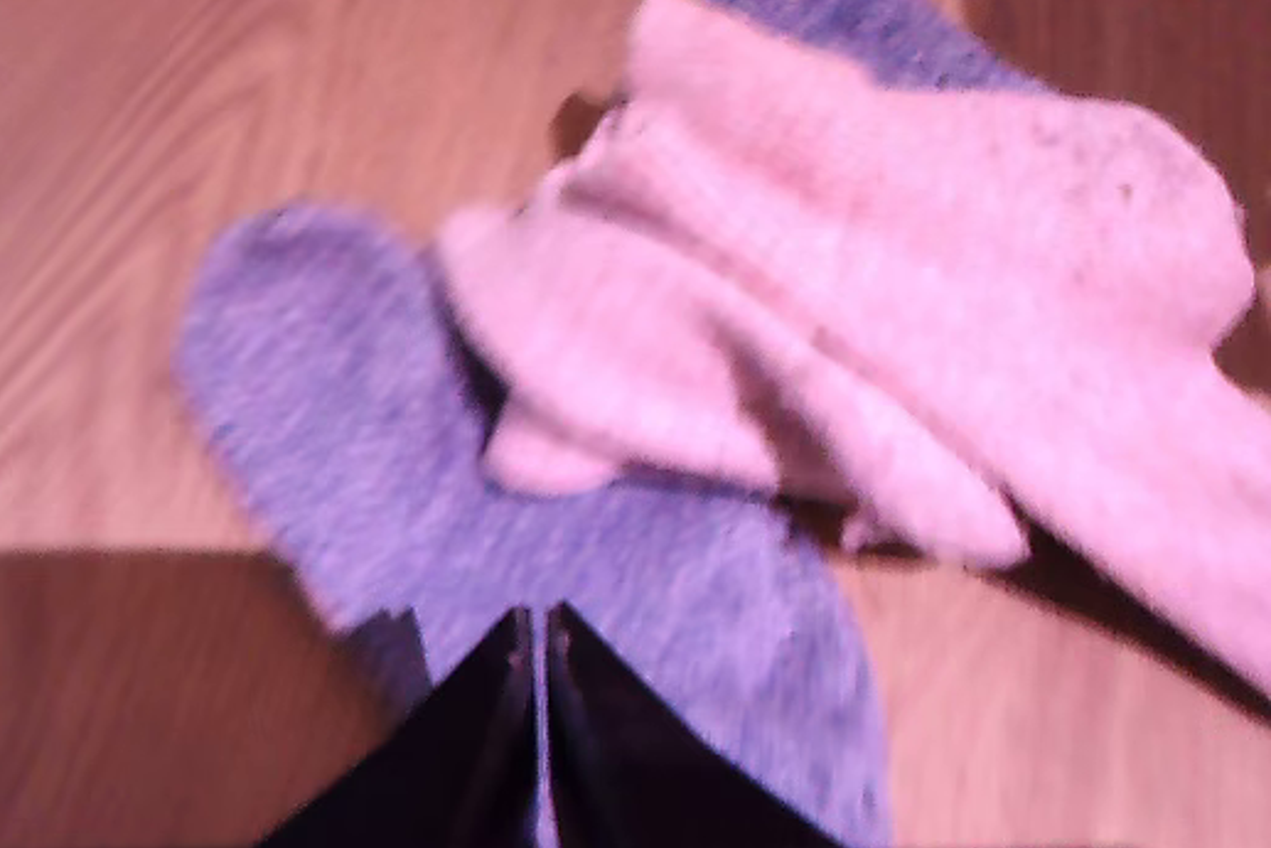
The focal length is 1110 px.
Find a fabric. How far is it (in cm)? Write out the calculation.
Location: (340, 399)
Opposite edges: (190, 309), (889, 807)
Apparent size = sqrt((889 - 190)**2 + (807 - 309)**2) = 858 px
Physical size ~ 17.3 cm
Distance = focal length * physical size / apparent size = 1110 * 17.3 / 858 = 22.4 cm
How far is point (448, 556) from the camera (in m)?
0.23
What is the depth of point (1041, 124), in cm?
23.7
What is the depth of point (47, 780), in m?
0.21
